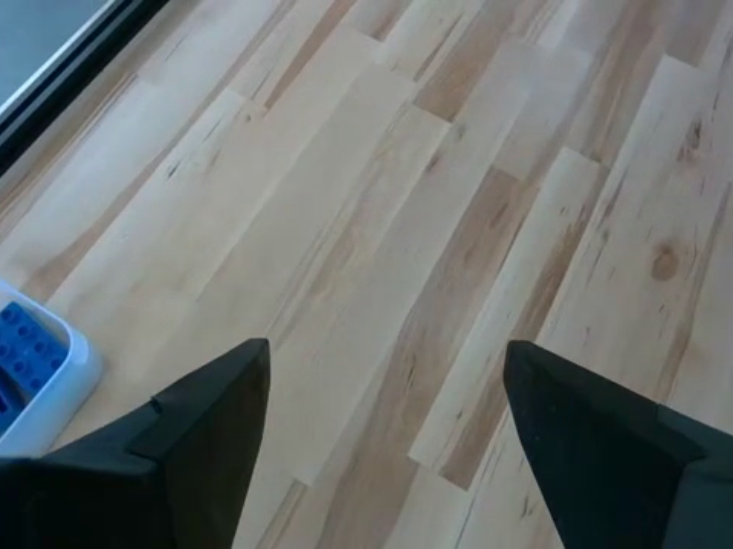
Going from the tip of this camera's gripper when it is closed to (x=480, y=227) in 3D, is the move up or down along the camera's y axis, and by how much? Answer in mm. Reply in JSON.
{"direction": "up", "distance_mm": 55}

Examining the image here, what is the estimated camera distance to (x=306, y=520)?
301mm

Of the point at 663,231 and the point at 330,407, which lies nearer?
the point at 330,407

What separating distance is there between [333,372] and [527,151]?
23.7cm

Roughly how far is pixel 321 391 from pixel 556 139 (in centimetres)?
27.8

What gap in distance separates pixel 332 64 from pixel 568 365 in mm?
388

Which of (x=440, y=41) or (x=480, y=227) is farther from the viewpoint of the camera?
(x=440, y=41)

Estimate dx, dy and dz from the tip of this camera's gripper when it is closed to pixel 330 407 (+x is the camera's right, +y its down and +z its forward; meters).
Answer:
(-0.031, 0.068, 0.216)

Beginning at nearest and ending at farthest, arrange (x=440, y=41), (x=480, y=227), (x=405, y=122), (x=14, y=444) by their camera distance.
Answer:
(x=14, y=444)
(x=480, y=227)
(x=405, y=122)
(x=440, y=41)

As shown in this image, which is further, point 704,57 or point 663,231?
point 704,57

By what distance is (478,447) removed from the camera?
1.065 feet

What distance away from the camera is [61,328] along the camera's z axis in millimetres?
314

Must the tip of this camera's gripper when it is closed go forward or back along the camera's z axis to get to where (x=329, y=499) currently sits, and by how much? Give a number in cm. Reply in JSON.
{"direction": "forward", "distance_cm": 19.7}

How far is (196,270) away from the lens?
1.149 ft

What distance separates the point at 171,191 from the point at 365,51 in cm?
20.5

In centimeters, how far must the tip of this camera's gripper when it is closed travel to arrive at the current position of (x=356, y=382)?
23.0

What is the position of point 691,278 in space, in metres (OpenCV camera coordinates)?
(0.245, 0.003, 0.378)

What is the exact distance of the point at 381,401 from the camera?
330 mm

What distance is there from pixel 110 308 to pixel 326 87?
0.243 meters

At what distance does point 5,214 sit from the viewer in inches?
13.86

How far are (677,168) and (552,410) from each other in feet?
1.336

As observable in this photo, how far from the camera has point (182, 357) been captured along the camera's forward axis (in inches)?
12.95

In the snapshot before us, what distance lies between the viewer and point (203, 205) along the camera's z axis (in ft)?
1.207

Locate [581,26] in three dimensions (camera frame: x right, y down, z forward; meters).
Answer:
(0.196, -0.227, 0.457)

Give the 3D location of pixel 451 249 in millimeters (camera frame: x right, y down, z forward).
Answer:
(63, -19, 371)

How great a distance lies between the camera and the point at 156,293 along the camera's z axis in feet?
1.122

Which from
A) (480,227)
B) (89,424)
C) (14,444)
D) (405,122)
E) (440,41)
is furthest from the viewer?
(440,41)
